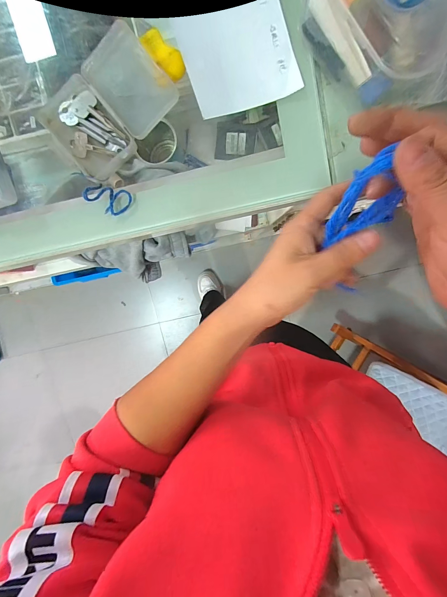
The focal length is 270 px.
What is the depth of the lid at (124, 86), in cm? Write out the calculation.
Opposite edges: (99, 42), (163, 118)
Physical span ≈ 10.7 cm
Span in pixels = √((163 - 99)² + (118 - 42)²) = 99 px
Depth = focal length · physical span / span in pixels = 270 · 10.7 / 99 = 29.2 cm
